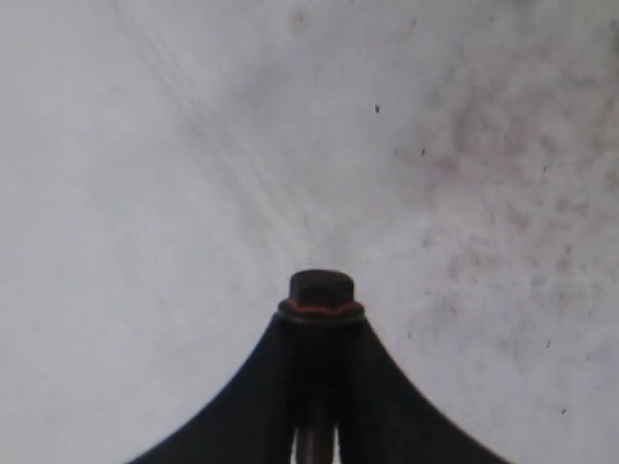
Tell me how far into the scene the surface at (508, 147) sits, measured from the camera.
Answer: Looks like 0.257 m.
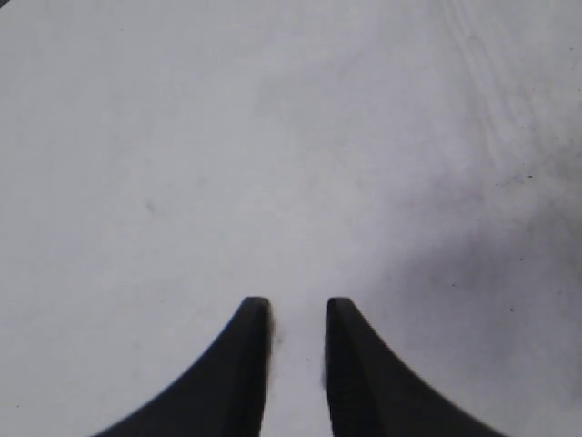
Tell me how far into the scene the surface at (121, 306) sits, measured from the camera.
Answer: Looks like 0.298 m.
